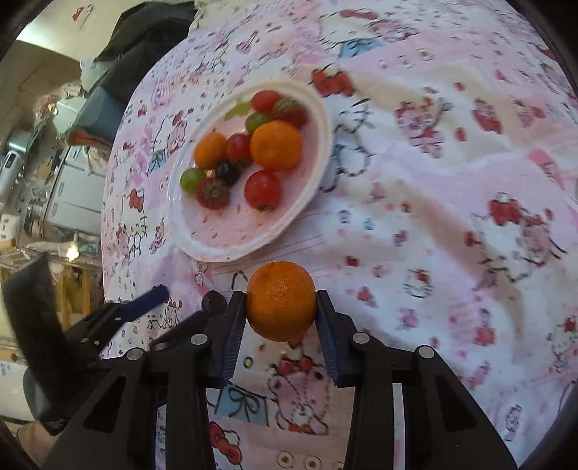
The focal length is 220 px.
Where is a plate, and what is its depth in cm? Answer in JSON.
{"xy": [223, 235], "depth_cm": 20.4}
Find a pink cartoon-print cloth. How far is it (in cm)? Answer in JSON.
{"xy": [438, 232], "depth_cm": 10.5}
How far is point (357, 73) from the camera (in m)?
0.147
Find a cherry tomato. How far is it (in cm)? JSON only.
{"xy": [263, 191], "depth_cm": 17.2}
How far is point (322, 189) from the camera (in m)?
0.160
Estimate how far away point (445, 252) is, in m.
0.101
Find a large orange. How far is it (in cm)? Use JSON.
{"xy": [281, 304], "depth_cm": 10.4}
